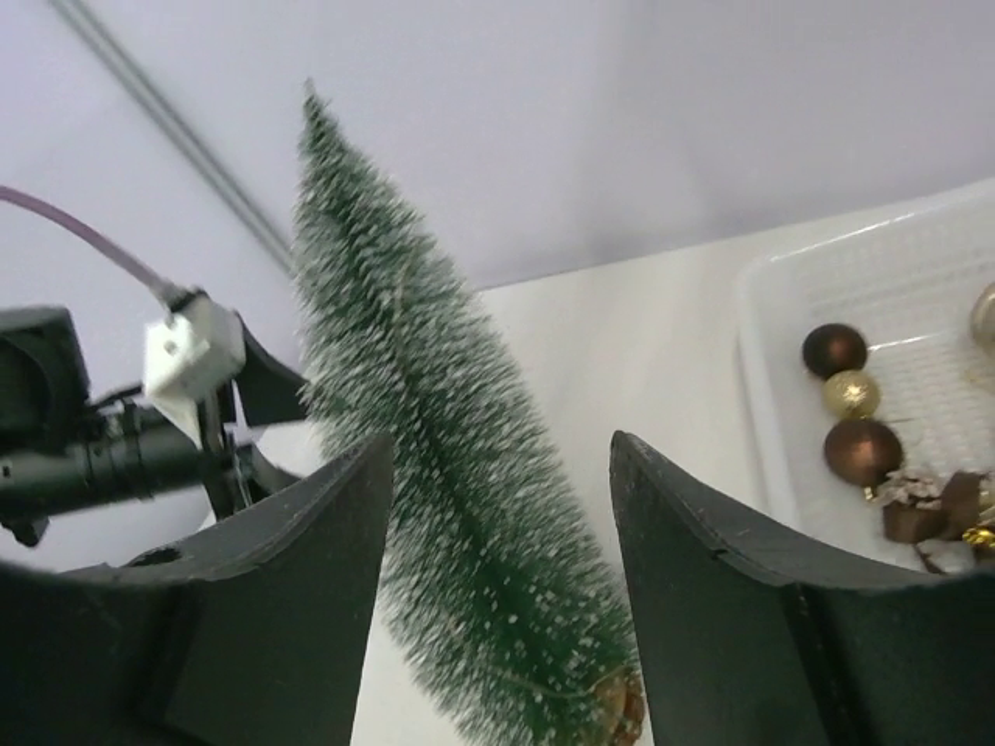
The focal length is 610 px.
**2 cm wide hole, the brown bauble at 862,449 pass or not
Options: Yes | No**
No

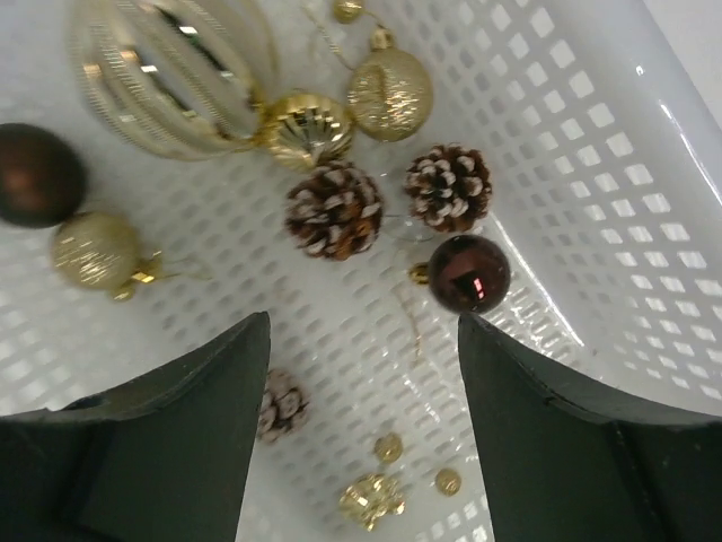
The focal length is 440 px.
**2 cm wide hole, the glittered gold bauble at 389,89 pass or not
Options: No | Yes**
No

